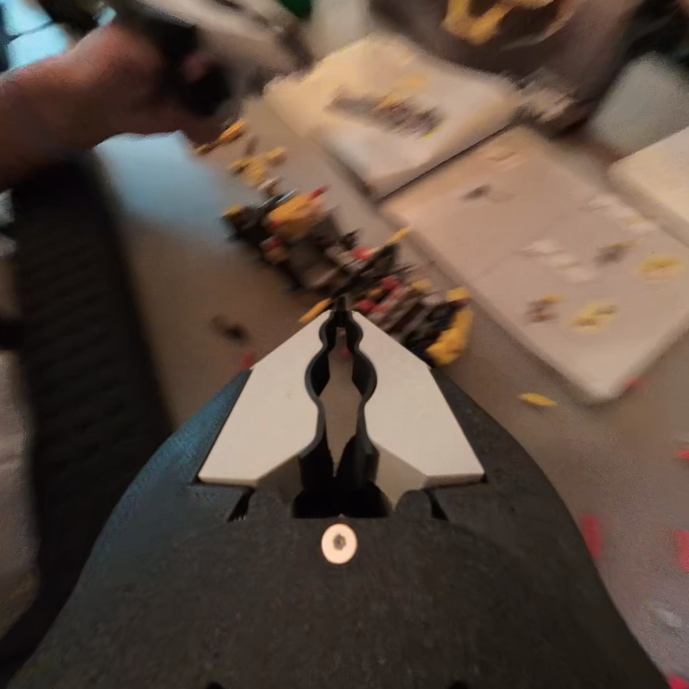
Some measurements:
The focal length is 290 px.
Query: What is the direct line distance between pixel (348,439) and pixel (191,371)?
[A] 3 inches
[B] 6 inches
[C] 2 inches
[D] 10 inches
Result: [B] 6 inches
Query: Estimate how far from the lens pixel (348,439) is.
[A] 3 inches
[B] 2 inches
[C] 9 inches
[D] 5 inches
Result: [C] 9 inches
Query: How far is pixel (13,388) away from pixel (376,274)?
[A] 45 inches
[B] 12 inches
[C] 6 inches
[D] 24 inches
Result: [B] 12 inches
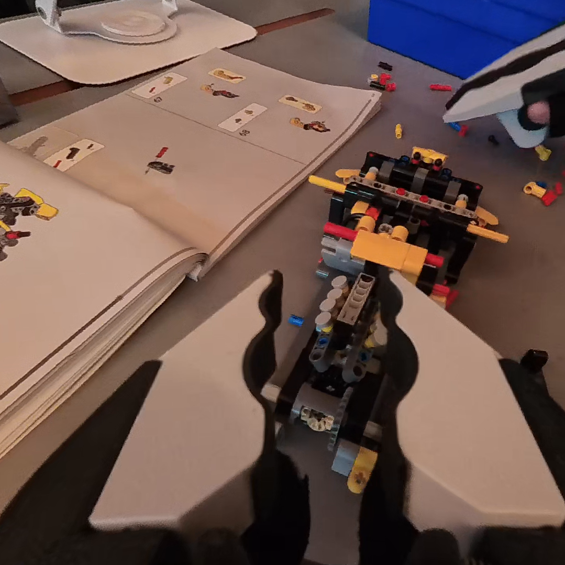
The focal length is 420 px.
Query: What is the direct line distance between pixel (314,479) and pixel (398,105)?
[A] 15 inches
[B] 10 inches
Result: [A] 15 inches
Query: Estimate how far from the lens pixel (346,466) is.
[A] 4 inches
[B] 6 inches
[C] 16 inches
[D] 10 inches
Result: [B] 6 inches
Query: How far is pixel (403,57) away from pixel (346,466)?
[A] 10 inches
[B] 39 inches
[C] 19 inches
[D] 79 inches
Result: [C] 19 inches
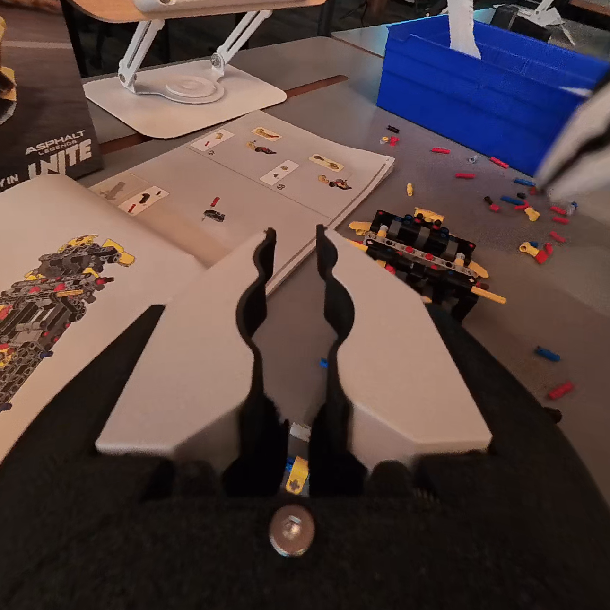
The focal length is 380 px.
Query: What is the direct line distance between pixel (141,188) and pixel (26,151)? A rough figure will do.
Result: 3 inches.
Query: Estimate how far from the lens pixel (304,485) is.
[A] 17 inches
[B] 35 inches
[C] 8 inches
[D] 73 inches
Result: [C] 8 inches
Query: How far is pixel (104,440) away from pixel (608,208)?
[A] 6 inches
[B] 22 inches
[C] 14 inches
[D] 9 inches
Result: [B] 22 inches
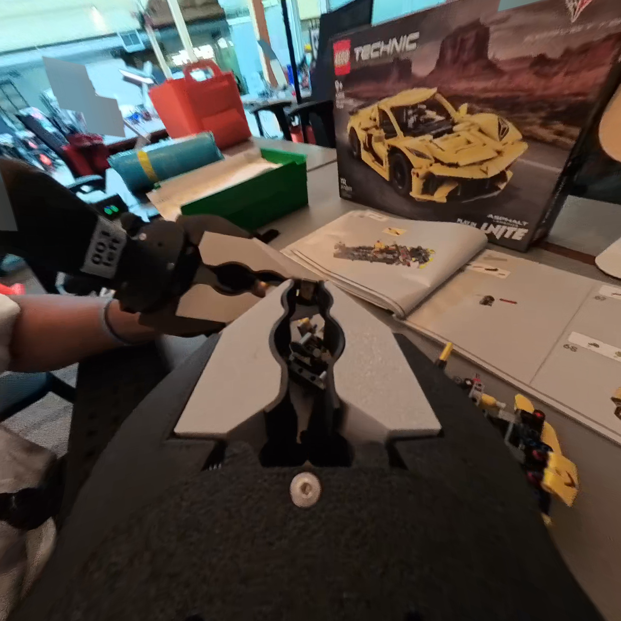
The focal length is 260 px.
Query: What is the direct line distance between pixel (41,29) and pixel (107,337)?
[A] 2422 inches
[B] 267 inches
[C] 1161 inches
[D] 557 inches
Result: [B] 267 inches
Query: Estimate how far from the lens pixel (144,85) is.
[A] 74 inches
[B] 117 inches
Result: [B] 117 inches
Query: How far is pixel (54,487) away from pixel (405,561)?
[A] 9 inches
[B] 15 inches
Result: [B] 15 inches
